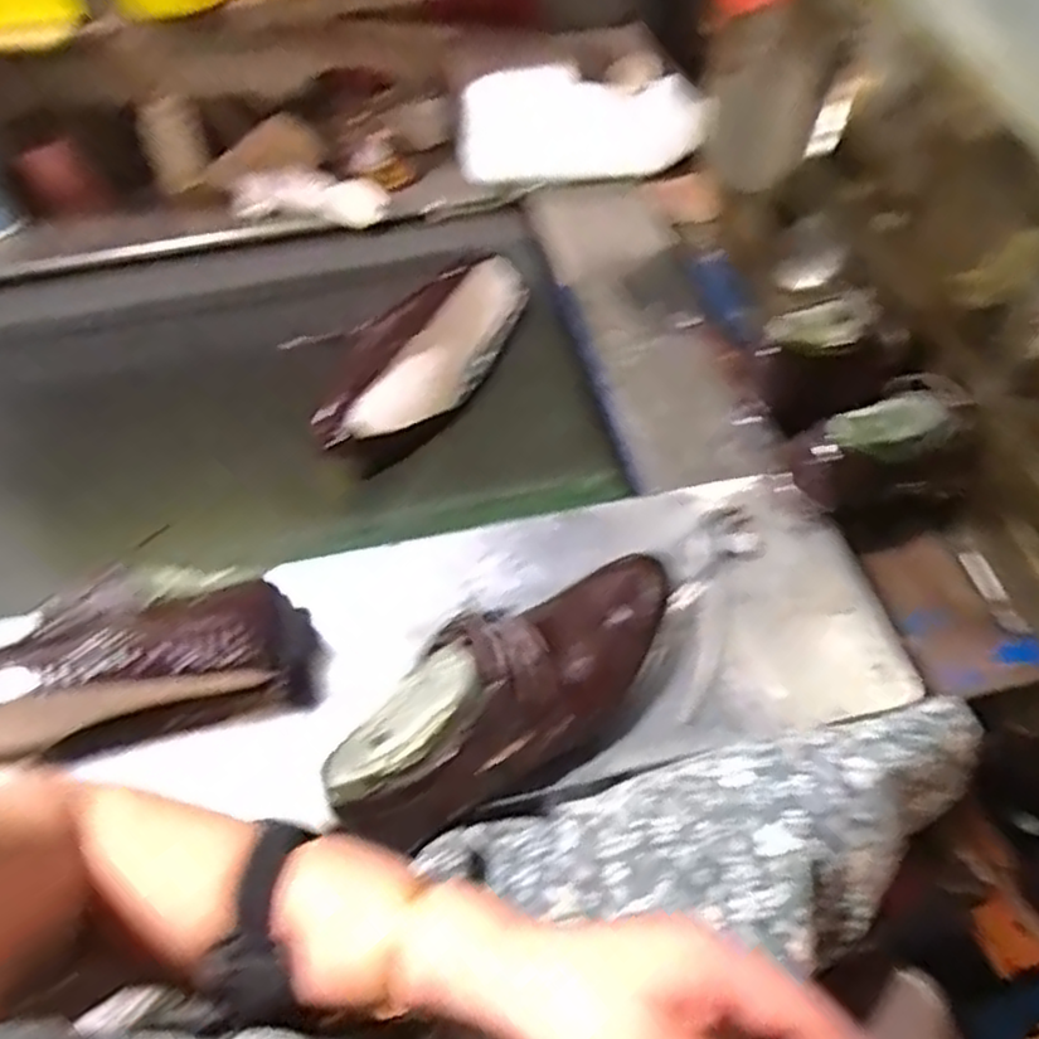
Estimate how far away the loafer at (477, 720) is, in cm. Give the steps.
Endpoints: (322, 781), (672, 590)
Physical size ≈ 26.2 cm
Size in pixels = √((672 - 322)² + (781 - 590)²) = 399 px
Focal length ≈ 870 px
Depth = focal length · physical size / size in pixels = 870 · 26.2 / 399 = 57.1 cm
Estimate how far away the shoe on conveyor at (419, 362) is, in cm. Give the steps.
Endpoints: (327, 449), (513, 263)
Physical size ≈ 24.8 cm
Size in pixels = √((513 - 327)² + (449 - 263)²) = 263 px
Depth = focal length · physical size / size in pixels = 870 · 24.8 / 263 = 82.0 cm
